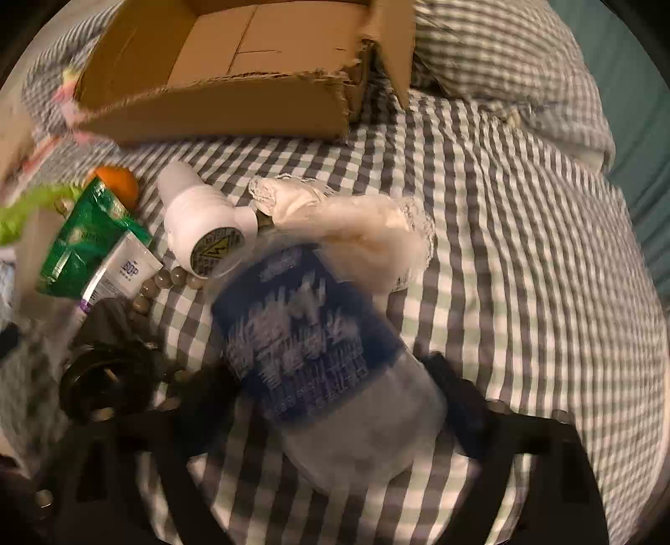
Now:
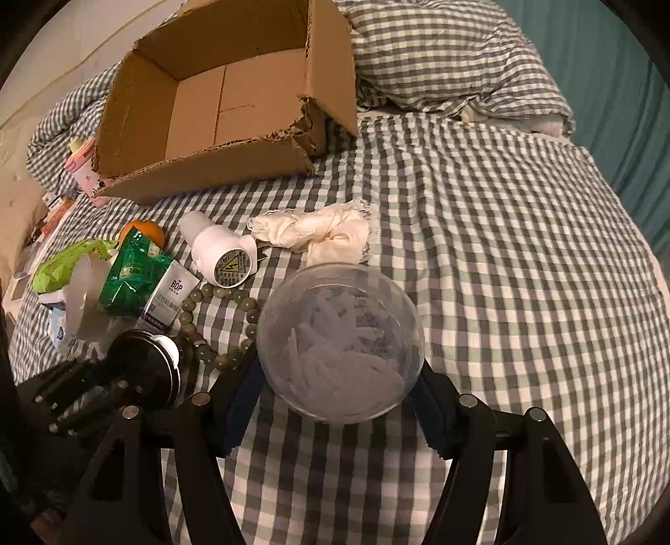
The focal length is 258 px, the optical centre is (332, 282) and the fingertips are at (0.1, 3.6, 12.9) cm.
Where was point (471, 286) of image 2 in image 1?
[520, 330]
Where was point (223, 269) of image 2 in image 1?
[204, 253]
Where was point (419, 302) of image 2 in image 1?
[465, 343]
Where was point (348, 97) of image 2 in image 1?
[406, 59]
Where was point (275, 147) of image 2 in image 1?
[310, 92]
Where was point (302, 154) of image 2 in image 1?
[344, 110]
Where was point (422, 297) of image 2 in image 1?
[470, 337]
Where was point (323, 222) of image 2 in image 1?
[357, 213]
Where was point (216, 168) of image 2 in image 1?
[221, 108]
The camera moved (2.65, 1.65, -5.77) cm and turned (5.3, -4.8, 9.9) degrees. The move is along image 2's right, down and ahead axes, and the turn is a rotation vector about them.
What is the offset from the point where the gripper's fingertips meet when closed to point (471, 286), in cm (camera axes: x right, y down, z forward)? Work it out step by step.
In image 1: (520, 330)
Lens distortion: too large to triangulate
Depth ≈ 17.0 cm
Right of the camera ≈ 10.2 cm
Down from the camera ≈ 0.3 cm
From the fingertips = (right, down, depth) - fingertips = (10.2, 0.3, 17.0) - (0.1, 3.6, 12.9) = (10.1, -3.3, 4.1) cm
Between the fingers? no
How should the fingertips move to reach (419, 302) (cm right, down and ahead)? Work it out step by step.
In image 1: (465, 343)
Lens distortion: too large to triangulate
Depth ≈ 17.0 cm
Right of the camera ≈ 5.9 cm
Down from the camera ≈ 1.4 cm
From the fingertips = (right, down, depth) - fingertips = (5.9, 1.4, 17.0) - (0.1, 3.6, 12.9) = (5.8, -2.2, 4.1) cm
Between the fingers? no
